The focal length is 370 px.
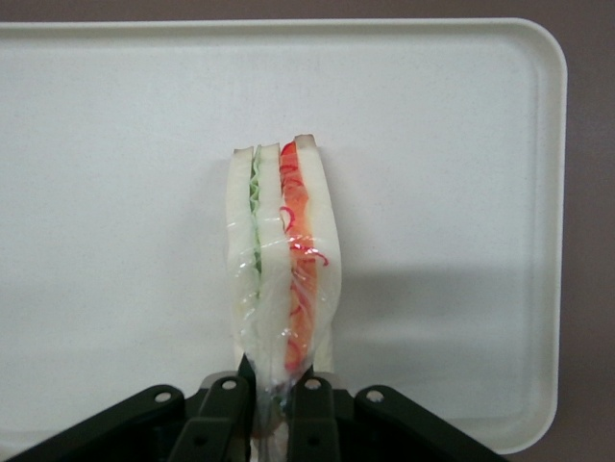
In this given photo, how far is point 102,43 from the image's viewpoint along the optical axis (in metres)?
0.222

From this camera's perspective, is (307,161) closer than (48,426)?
Yes

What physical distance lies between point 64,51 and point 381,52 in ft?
0.623

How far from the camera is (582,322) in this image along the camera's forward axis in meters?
0.240

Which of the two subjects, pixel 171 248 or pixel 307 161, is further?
pixel 171 248

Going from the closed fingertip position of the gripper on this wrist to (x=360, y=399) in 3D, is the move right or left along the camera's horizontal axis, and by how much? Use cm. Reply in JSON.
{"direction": "right", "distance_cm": 2.7}

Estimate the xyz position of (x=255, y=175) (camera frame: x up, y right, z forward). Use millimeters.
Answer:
(26, -24, 164)

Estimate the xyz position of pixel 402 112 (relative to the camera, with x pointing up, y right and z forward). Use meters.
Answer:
(0.076, 0.056, 0.228)

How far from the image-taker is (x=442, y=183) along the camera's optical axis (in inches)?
9.12

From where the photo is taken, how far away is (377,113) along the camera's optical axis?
0.228 meters

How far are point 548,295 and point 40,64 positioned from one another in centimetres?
34.4

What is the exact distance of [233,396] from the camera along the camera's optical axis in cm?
11.1

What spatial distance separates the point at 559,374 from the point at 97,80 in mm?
346

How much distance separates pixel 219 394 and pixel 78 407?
0.606 ft

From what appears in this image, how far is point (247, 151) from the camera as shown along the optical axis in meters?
0.183

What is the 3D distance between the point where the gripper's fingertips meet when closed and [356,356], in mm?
90

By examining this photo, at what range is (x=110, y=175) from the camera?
0.748 feet

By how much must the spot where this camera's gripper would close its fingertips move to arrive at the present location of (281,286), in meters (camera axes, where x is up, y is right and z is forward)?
(0.034, 0.002, -0.030)

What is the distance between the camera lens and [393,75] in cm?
22.7

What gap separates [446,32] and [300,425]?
233 millimetres

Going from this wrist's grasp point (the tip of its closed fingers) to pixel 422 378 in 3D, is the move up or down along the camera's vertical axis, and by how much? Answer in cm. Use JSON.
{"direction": "down", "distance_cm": 4.0}

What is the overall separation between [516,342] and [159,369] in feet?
0.756

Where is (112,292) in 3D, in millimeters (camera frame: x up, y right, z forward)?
(-35, -124, 233)

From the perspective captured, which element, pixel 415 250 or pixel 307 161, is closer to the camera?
pixel 307 161

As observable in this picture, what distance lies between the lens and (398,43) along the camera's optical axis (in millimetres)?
225
